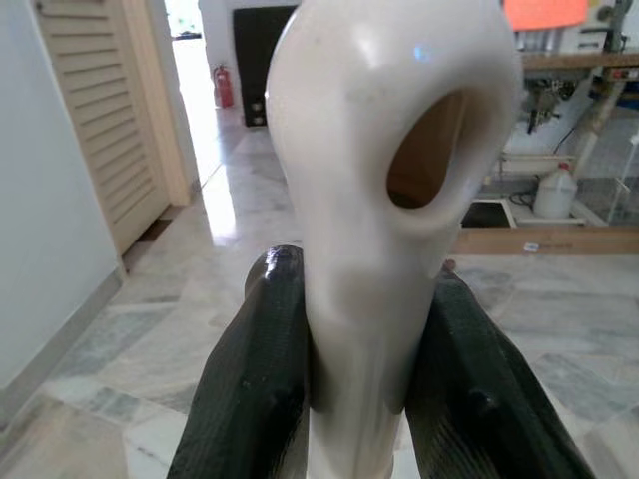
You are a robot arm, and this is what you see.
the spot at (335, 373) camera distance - 7.0 centimeters
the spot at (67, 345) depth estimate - 115.8 centimeters
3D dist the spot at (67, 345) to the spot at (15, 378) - 17.6 centimeters
